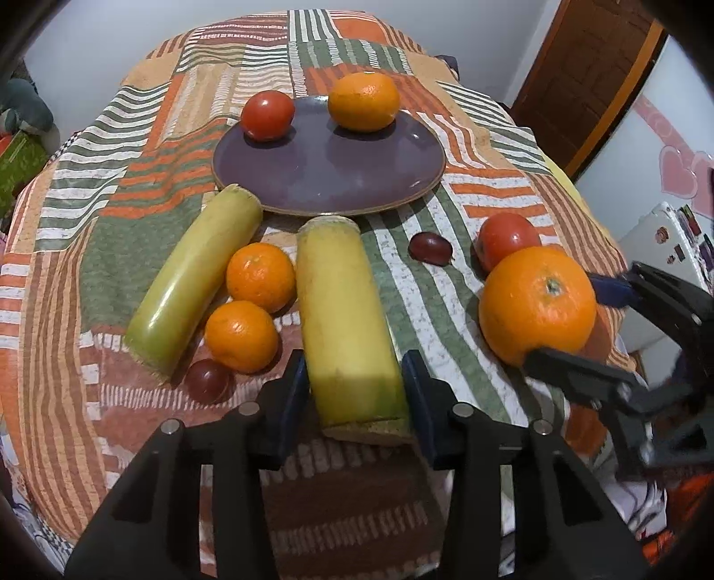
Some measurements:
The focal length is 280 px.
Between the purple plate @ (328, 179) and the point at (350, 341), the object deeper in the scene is the purple plate @ (328, 179).
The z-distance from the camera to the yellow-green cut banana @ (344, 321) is 10.5 cm.
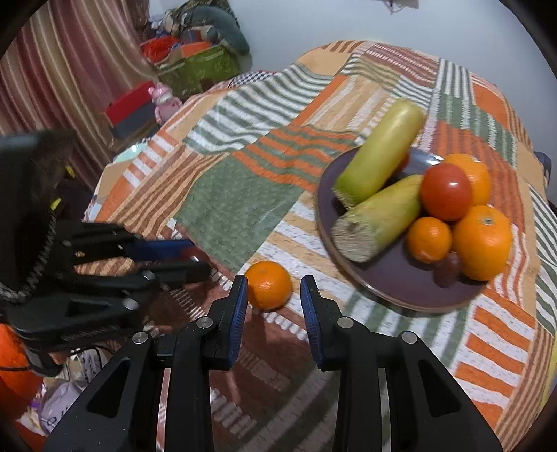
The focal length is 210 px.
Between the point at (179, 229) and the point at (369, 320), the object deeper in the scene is the point at (179, 229).
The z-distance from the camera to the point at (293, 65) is 33.5 cm.
